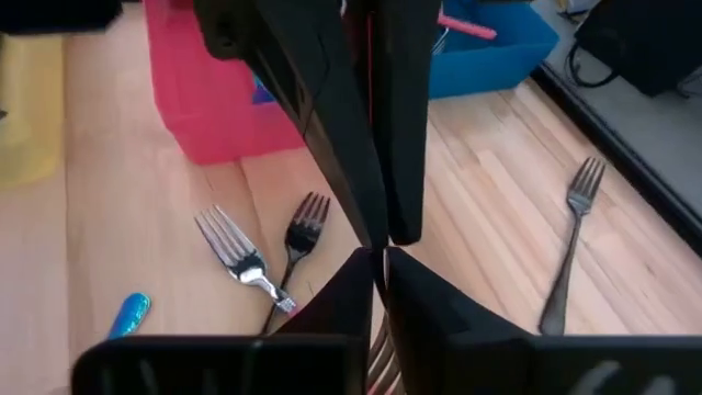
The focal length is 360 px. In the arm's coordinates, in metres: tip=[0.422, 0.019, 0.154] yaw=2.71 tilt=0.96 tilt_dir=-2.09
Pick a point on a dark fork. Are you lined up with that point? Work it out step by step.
Dark fork: pixel (305, 225)
Spot straight below the gripper: (382, 259)
Error right in the image ≈ -0.026 m
Error up in the image ≈ 0.097 m
Image right, in the arm's axes = (cos(yaw), sin(yaw)) = (cos(2.71), sin(2.71)) = (-0.908, 0.418)
Image up, in the arm's axes = (-sin(yaw), cos(yaw)) = (-0.418, -0.908)
Move = error right · image right + error up · image up = -0.026 · (-0.908, 0.418) + 0.097 · (-0.418, -0.908) = (-0.017, -0.099) m
Target = tip + move = (0.422, 0.019) + (-0.017, -0.099) = (0.405, -0.080) m
Distance to move = √((-0.017)² + (-0.099)²) = 0.100 m
Lined up (within 0.02 m)? 0.100 ≥ 0.02, so no
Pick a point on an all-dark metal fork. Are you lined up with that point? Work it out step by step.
All-dark metal fork: pixel (584, 188)
Spot straight below the gripper: (382, 259)
Error right in the image ≈ 0.258 m
Error up in the image ≈ 0.169 m
Image right, in the arm's axes = (cos(yaw), sin(yaw)) = (cos(2.71), sin(2.71)) = (-0.908, 0.418)
Image up, in the arm's axes = (-sin(yaw), cos(yaw)) = (-0.418, -0.908)
Move = error right · image right + error up · image up = 0.258 · (-0.908, 0.418) + 0.169 · (-0.418, -0.908) = (-0.305, -0.046) m
Target = tip + move = (0.422, 0.019) + (-0.305, -0.046) = (0.117, -0.027) m
Distance to move = √((-0.305)² + (-0.046)²) = 0.308 m
Lined up (within 0.02 m)? 0.308 ≥ 0.02, so no
